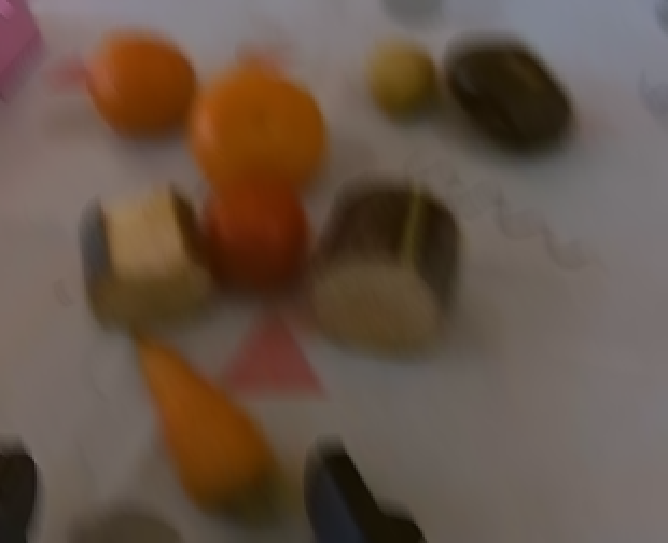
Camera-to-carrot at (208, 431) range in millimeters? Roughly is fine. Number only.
119
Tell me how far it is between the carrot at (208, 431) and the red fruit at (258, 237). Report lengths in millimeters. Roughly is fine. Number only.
51
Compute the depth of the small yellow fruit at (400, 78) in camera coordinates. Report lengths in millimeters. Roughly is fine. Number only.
193
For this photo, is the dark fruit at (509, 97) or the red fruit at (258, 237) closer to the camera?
red fruit
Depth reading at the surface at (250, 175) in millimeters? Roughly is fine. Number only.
162
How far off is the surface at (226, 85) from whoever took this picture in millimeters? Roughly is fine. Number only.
165
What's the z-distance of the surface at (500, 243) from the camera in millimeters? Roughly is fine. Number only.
168
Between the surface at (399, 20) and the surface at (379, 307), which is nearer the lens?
surface at (379, 307)
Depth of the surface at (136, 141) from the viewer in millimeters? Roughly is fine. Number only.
199
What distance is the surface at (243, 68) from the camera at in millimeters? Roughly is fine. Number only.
224
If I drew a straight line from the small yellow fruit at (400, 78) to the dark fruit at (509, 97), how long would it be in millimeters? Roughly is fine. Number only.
39
